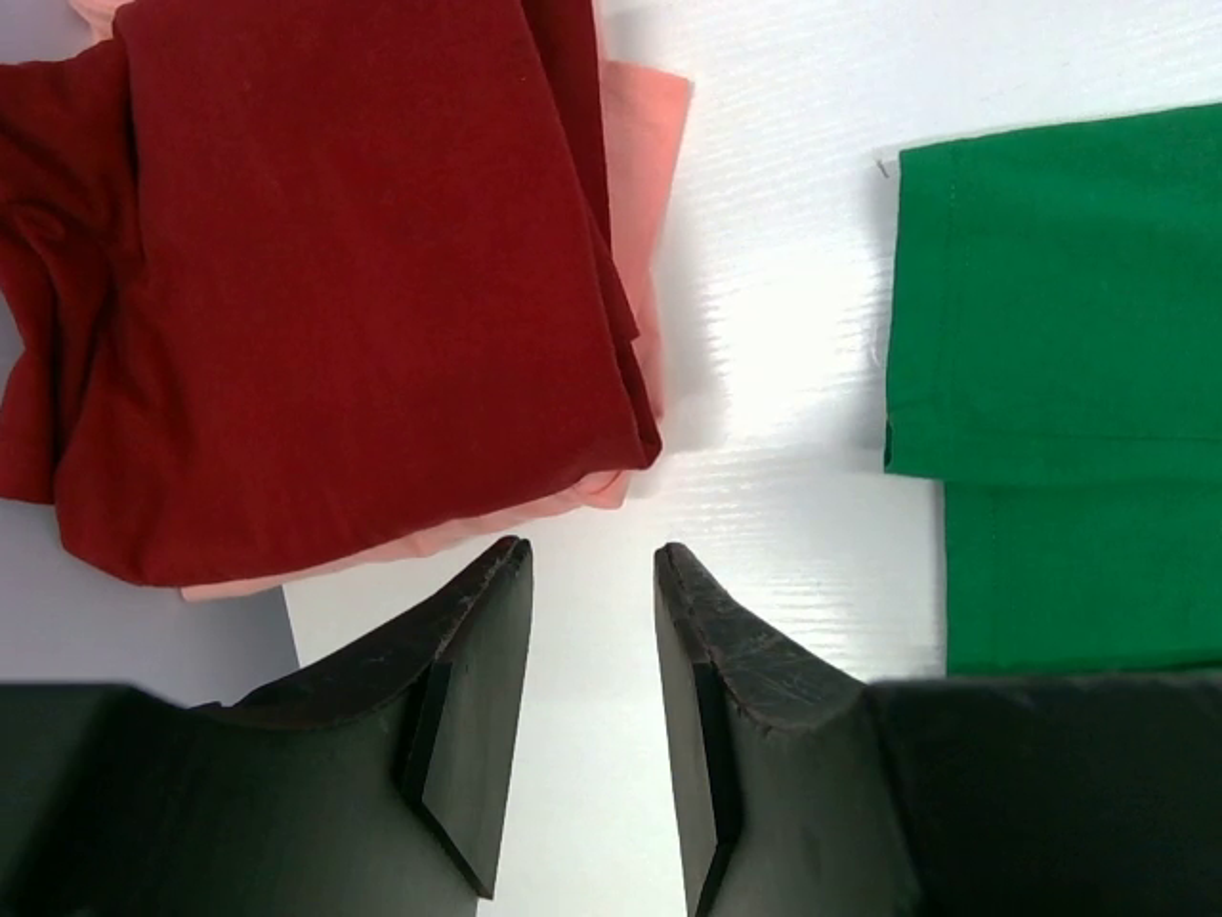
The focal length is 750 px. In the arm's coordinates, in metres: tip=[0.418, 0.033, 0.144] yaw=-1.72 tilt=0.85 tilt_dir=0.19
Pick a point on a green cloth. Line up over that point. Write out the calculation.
Green cloth: pixel (1054, 373)
Spot straight below the gripper: (724, 481)
Gap right in the image ≈ 0.102 m
Gap up in the image ≈ 0.038 m
Image right, in the arm's axes = (cos(yaw), sin(yaw)) = (cos(-1.72), sin(-1.72)) = (-0.149, -0.989)
Image up, in the arm's axes = (-sin(yaw), cos(yaw)) = (0.989, -0.149)
Move = gap right × image right + gap up × image up = 0.102 × (-0.149, -0.989) + 0.038 × (0.989, -0.149) = (0.022, -0.107) m
Target = tip + move = (0.418, 0.033) + (0.022, -0.107) = (0.440, -0.074) m
Length of the move = √(0.022² + (-0.107)²) = 0.109 m
Lined up before moving (within 0.02 m)? 0.109 ≥ 0.02, so no
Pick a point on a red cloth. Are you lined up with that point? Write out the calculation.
Red cloth: pixel (291, 363)
Spot straight below the gripper: (724, 481)
Gap right in the image ≈ -0.138 m
Gap up in the image ≈ 0.042 m
Image right, in the arm's axes = (cos(yaw), sin(yaw)) = (cos(-1.72), sin(-1.72)) = (-0.149, -0.989)
Image up, in the arm's axes = (-sin(yaw), cos(yaw)) = (0.989, -0.149)
Move = gap right × image right + gap up × image up = -0.138 × (-0.149, -0.989) + 0.042 × (0.989, -0.149) = (0.062, 0.130) m
Target = tip + move = (0.418, 0.033) + (0.062, 0.130) = (0.480, 0.163) m
Length of the move = √(0.062² + 0.130²) = 0.144 m
Lined up (within 0.02 m)? 0.144 ≥ 0.02, so no
